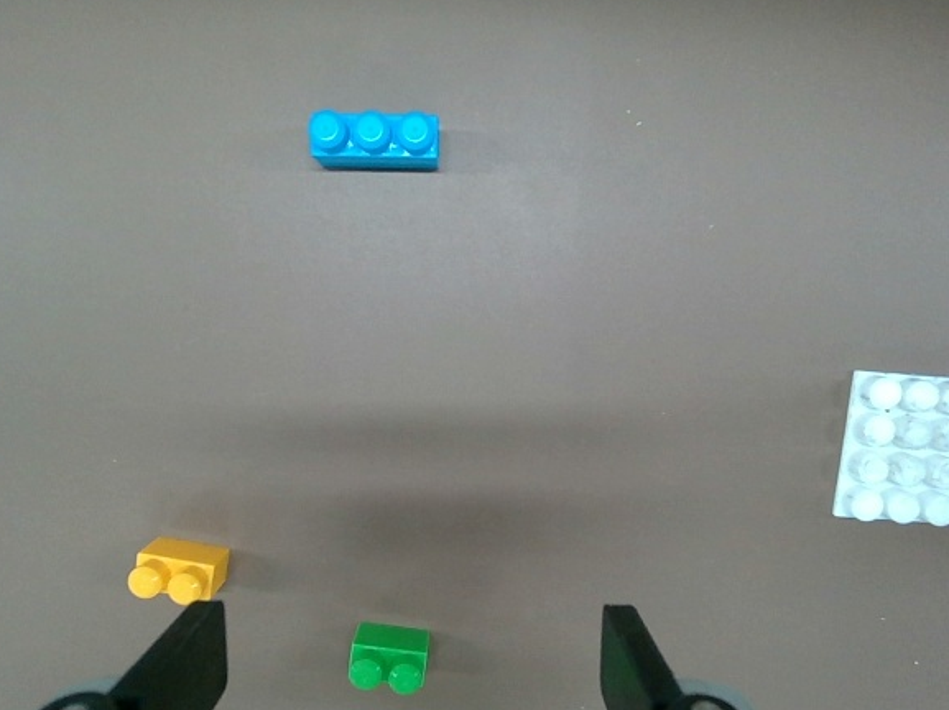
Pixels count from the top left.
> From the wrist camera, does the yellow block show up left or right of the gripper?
left
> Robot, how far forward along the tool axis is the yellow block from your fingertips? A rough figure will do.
34 cm
